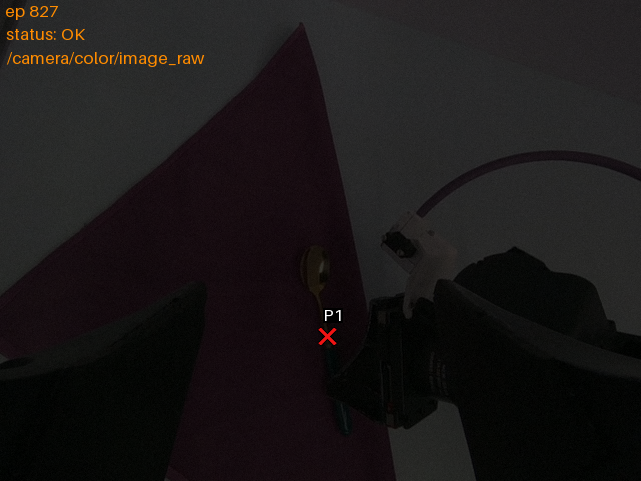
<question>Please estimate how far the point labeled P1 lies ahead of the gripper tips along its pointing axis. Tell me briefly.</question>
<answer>That'd be 3.9 in.</answer>
